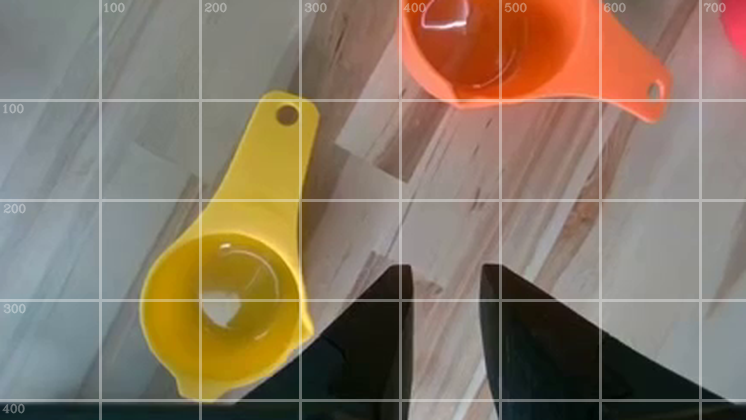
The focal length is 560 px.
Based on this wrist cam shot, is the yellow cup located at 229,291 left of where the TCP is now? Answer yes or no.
Yes
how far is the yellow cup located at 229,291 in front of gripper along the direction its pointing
Approximately 0.153 m
